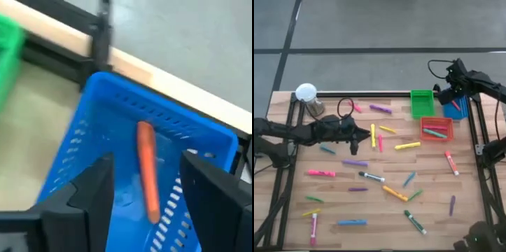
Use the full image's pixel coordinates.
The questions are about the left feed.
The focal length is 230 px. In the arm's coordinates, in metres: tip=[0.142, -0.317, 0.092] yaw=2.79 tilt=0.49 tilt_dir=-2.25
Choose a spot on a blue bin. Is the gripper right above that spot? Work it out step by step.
Blue bin: pixel (116, 120)
Where the gripper would land: (124, 155)
Gap right in the picture ≈ -0.007 m
Gap up in the picture ≈ 0.030 m
Picture right, in the arm's axes = (cos(yaw), sin(yaw)) = (cos(2.79), sin(2.79)) = (-0.939, 0.344)
Picture up, in the arm's axes = (-sin(yaw), cos(yaw)) = (-0.344, -0.939)
Move = gap right × picture right + gap up × picture up = -0.007 × (-0.939, 0.344) + 0.030 × (-0.344, -0.939) = (-0.004, -0.031) m
Goal = tip + move = (0.142, -0.317) + (-0.004, -0.031) = (0.138, -0.348) m
Length of the move = √((-0.004)² + (-0.031)²) = 0.031 m
Lined up (within 0.02 m)? 0.031 ≥ 0.02, so no
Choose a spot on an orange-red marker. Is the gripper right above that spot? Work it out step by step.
Orange-red marker: pixel (147, 168)
Where the gripper would land: (124, 155)
Gap right in the picture ≈ 0.019 m
Gap up in the picture ≈ -0.010 m
Picture right, in the arm's axes = (cos(yaw), sin(yaw)) = (cos(2.79), sin(2.79)) = (-0.939, 0.344)
Picture up, in the arm's axes = (-sin(yaw), cos(yaw)) = (-0.344, -0.939)
Move = gap right × picture right + gap up × picture up = 0.019 × (-0.939, 0.344) + (-0.010) × (-0.344, -0.939) = (-0.014, 0.016) m
Goal = tip + move = (0.142, -0.317) + (-0.014, 0.016) = (0.128, -0.301) m
Length of the move = √((-0.014)² + 0.016²) = 0.021 m
Lined up (within 0.02 m)? 0.021 ≥ 0.02, so no
